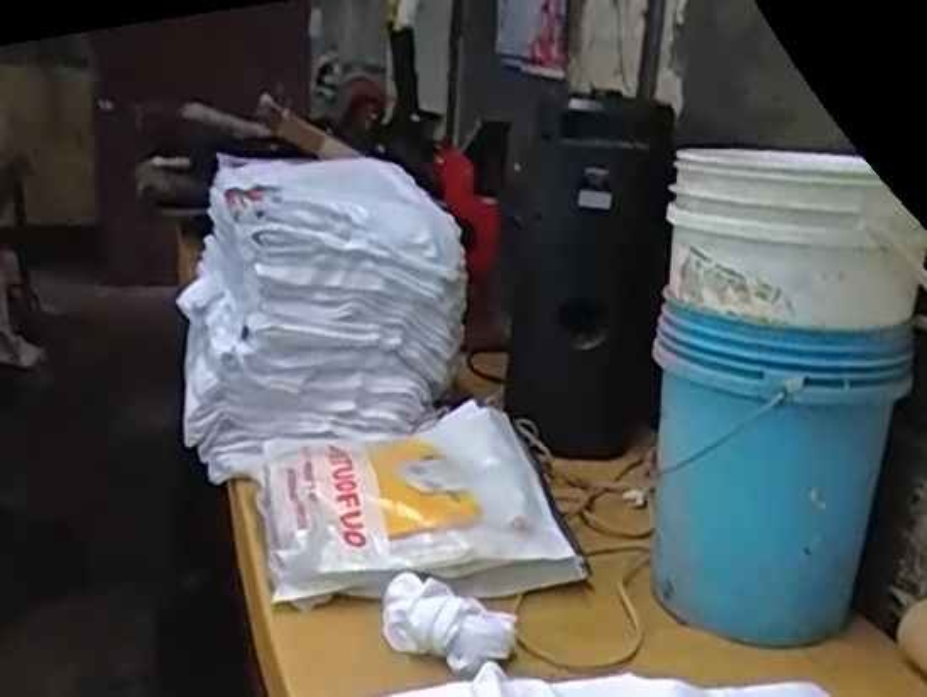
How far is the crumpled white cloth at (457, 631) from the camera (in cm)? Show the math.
Edges: (382, 600), (514, 649)
Physical size ≈ 16.4 cm
Apparent size = √((514 − 382)² + (649 − 600)²) = 141 px
Focal length ≈ 950 px
Depth = focal length × physical size / apparent size = 950 × 16.4 / 141 = 110.5 cm
